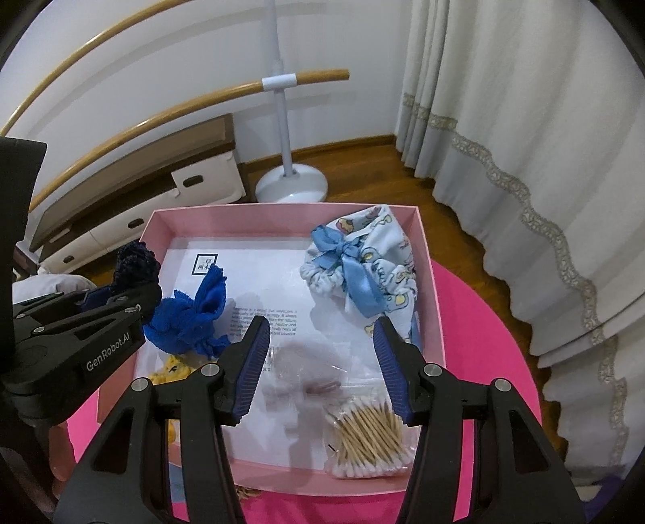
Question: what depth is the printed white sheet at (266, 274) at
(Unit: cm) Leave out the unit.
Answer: 25.2

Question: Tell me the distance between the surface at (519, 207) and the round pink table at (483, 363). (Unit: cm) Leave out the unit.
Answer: 89.4

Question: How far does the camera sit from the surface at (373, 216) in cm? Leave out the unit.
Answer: 19.8

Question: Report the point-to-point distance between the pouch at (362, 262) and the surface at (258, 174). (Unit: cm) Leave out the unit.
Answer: 151.8

